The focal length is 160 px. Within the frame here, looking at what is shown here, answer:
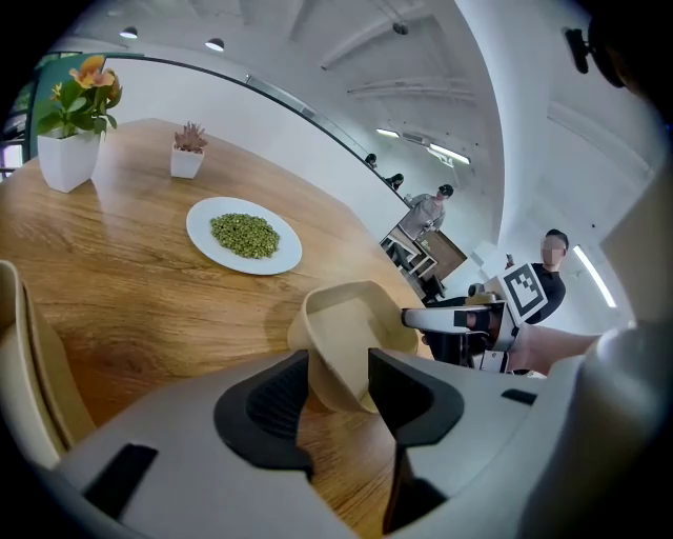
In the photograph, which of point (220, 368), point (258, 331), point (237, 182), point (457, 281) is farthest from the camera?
point (457, 281)

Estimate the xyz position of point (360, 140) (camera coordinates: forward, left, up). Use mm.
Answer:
(4925, -914, 4900)

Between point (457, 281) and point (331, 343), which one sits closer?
point (331, 343)

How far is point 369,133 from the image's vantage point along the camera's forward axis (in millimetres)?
4920

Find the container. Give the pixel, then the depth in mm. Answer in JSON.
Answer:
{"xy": [347, 326], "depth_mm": 163}

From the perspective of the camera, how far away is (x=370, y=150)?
17.061 ft

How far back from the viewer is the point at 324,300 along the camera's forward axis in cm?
15.7

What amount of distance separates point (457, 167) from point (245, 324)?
5252 mm

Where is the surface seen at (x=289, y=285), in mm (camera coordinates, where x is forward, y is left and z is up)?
(187, 55, -18)

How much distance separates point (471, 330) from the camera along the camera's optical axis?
5.73 inches

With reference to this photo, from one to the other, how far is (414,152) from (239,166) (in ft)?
20.234

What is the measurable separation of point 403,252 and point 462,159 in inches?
148.22

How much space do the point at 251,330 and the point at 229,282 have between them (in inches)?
2.06

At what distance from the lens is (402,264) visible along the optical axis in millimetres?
982

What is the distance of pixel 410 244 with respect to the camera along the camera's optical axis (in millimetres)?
1803

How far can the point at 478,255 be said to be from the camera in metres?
3.086

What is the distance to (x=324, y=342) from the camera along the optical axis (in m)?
0.148

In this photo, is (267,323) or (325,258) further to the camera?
(325,258)
